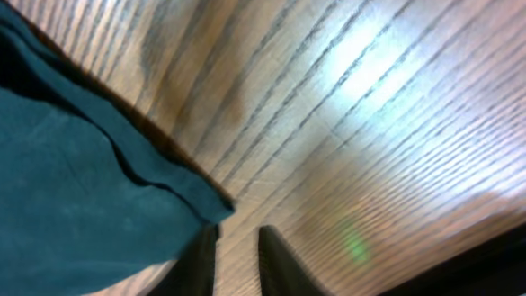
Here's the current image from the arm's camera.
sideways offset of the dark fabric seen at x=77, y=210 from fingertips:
left 8 cm
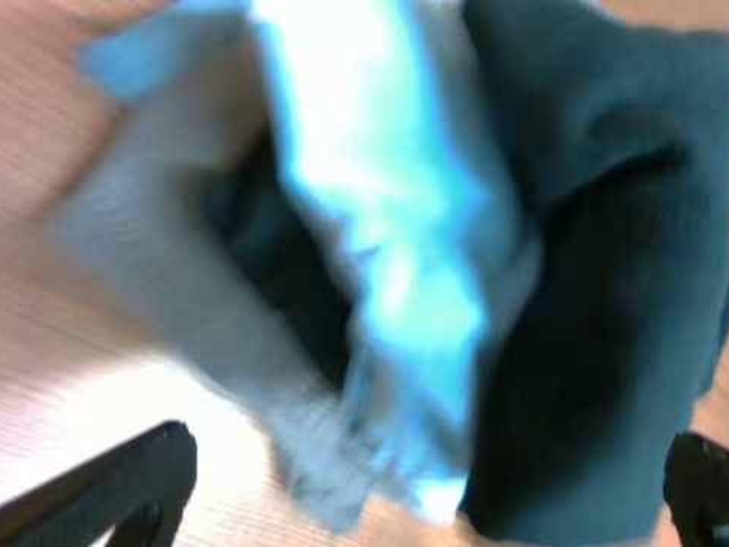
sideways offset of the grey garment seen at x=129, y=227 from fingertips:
left 12 cm
